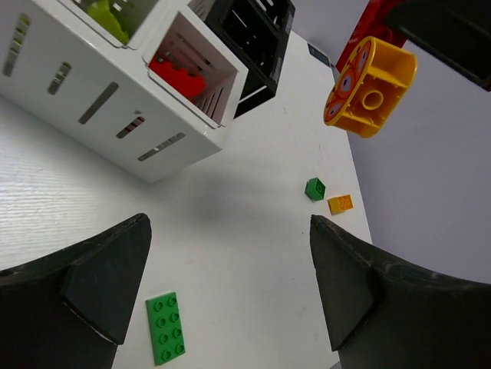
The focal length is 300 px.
Input: how much left or right till im lined up with the small green lego @ <314, 188>
(in inches) Just the number. Use signs: + is left.
Output: -5.7
Input: What forward advance puts the fingertips level with the small green lego @ <314, 188>? (in inches) Just the number.
Output: 10.8
Input: Do we move right or left to line up with the white container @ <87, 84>?
Output: left
Input: What distance is the white container from the camera at? (in inches) Just the number.
Output: 8.8
